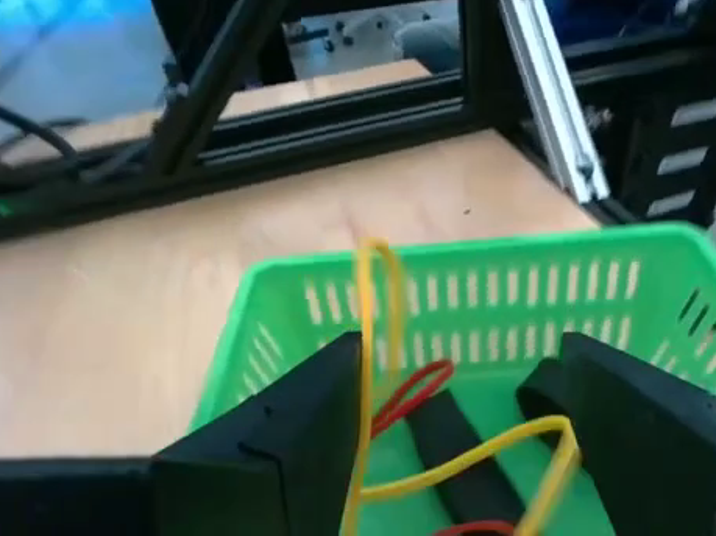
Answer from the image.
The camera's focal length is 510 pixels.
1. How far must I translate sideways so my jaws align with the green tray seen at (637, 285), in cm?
right by 6.6
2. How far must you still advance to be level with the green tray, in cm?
6.6
